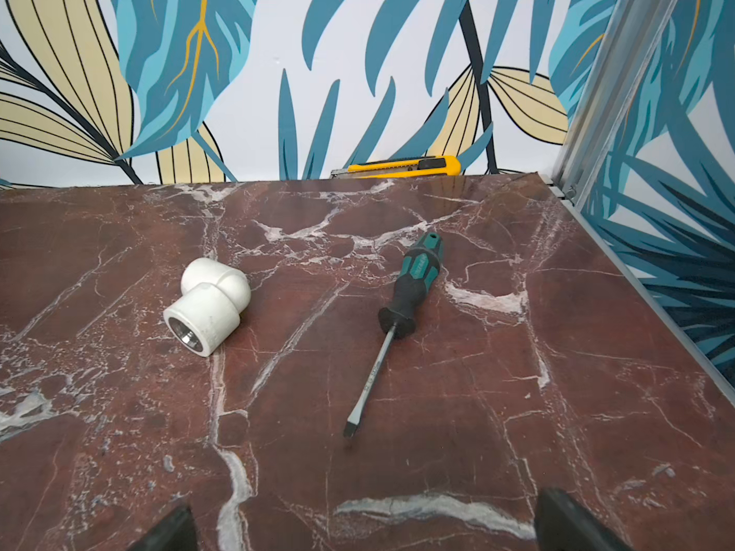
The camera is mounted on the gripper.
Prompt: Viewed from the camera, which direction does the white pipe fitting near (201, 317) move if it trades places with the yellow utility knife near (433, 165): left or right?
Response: right

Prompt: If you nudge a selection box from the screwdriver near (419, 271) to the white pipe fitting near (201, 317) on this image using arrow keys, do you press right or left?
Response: left

